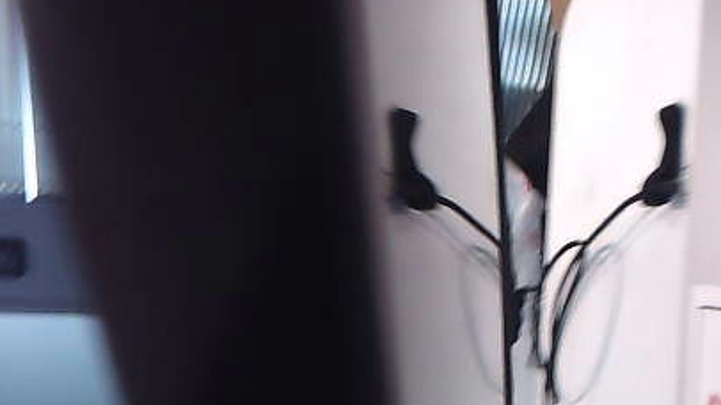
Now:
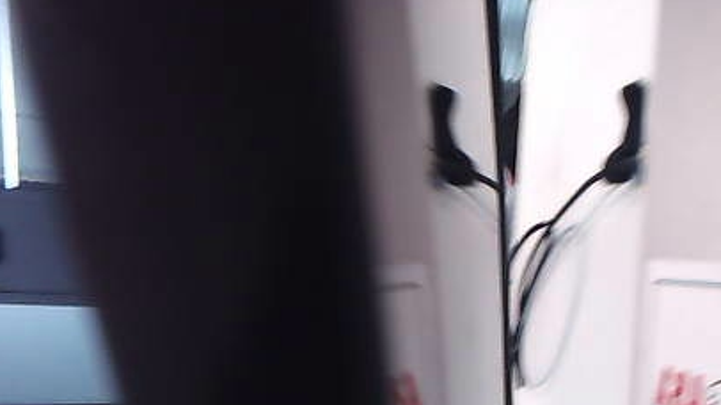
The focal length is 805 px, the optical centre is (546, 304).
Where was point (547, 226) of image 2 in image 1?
[582, 245]
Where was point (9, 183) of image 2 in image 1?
[29, 197]
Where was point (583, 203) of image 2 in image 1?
[619, 223]
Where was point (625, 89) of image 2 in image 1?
[663, 111]
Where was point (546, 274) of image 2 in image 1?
[580, 293]
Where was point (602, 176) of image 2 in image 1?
[640, 198]
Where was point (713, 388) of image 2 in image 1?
out of view
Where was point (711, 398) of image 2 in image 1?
out of view
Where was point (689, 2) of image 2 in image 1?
out of view
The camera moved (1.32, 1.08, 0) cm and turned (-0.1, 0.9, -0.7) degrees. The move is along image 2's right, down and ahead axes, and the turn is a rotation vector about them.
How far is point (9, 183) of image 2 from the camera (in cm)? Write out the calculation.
Same point in image 1: (29, 197)
Lens distortion: small
Corrected for the turn = (29, 197) rotated by (0.1, -0.9, 0.7) degrees = (12, 188)
Disparity in y = 188 - 183 = 5 px, too small to triangulate
Depth by eye: about 238.2 cm
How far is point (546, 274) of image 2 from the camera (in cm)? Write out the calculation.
Same point in image 1: (580, 293)
Lens distortion: small
Corrected for the turn = (580, 293) rotated by (0.1, -0.9, 0.7) degrees = (567, 292)
Disparity in x = 567 - 546 = 21 px
Pixels from centre = 567 - 546 = 21 px
Depth = (focal length * move right - pixels from centre * move ahead) / disparity = (805 * 1.32 - 21 * 0) / 21 = (1062.6 - 0) / 21 = 1062.6 / 21 = 50.6 cm
